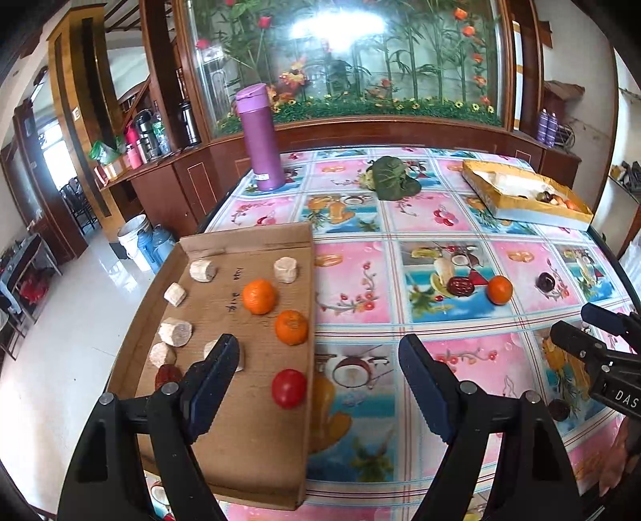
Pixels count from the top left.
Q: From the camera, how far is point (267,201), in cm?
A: roughly 45.0cm
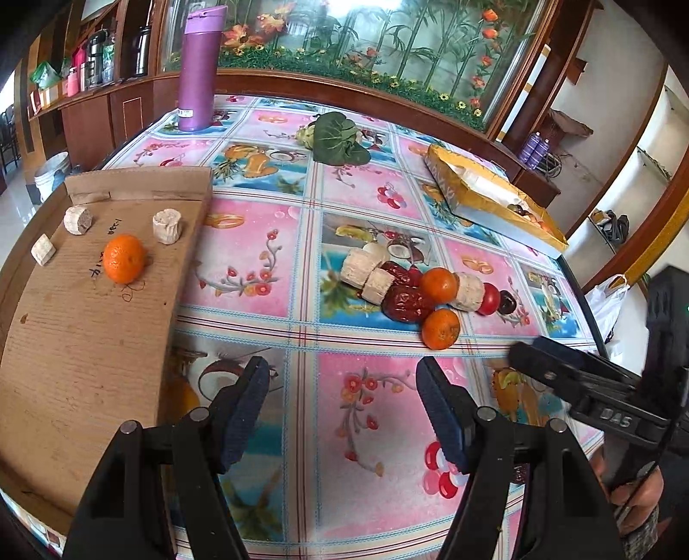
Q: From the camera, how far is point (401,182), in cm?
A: roughly 35.8cm
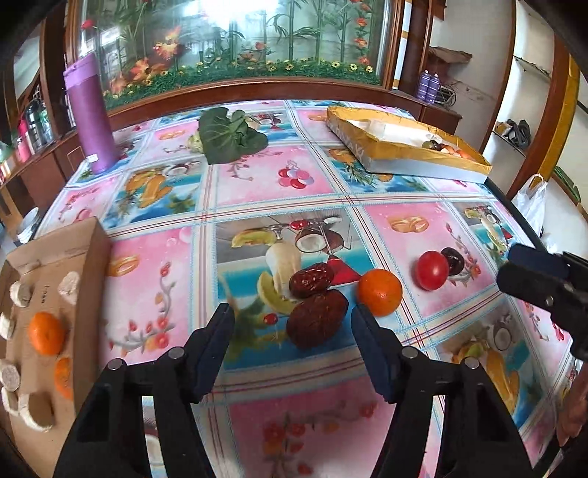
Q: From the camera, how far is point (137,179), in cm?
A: roughly 24.9cm
